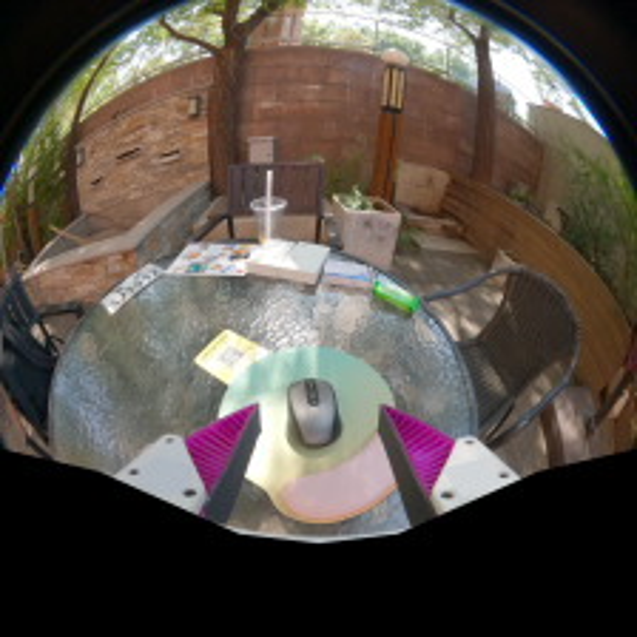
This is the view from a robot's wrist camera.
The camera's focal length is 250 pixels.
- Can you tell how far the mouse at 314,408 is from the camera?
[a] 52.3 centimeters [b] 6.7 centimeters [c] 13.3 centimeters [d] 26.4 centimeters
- [d]
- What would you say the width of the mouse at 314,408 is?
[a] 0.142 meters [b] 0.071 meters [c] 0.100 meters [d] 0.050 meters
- [d]
